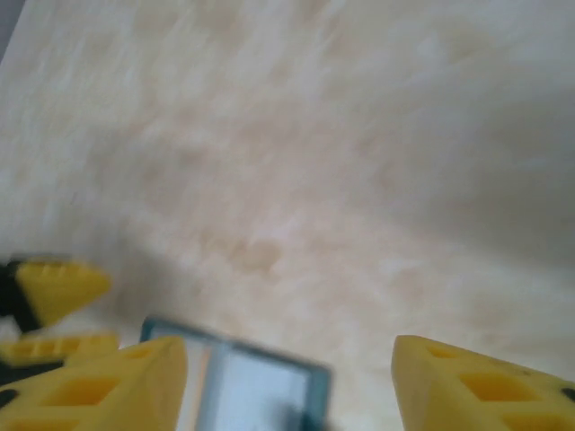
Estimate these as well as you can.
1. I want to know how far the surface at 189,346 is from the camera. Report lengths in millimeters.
Depth: 262 mm.
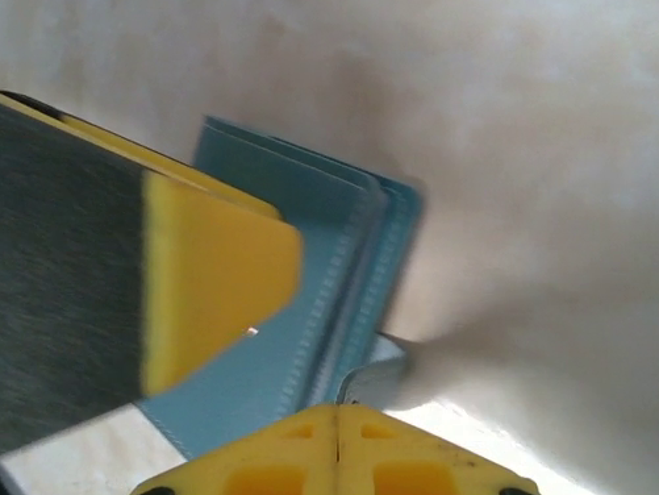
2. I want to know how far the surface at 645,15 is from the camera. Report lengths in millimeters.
Depth: 106 mm.
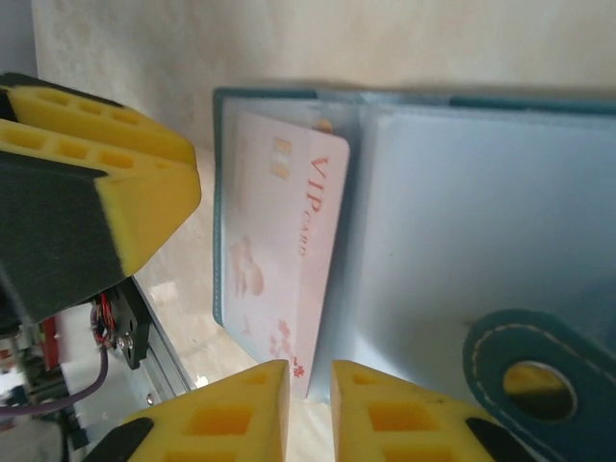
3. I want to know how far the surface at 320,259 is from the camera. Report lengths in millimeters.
Depth: 110 mm.
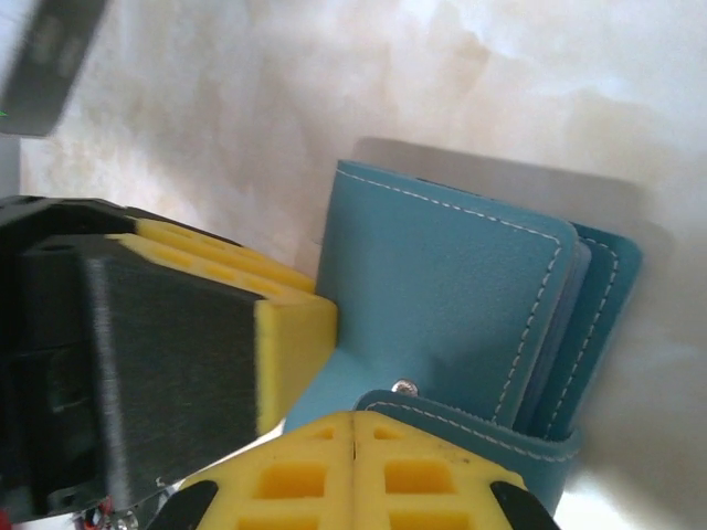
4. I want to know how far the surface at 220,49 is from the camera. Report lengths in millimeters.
Depth: 182 mm.
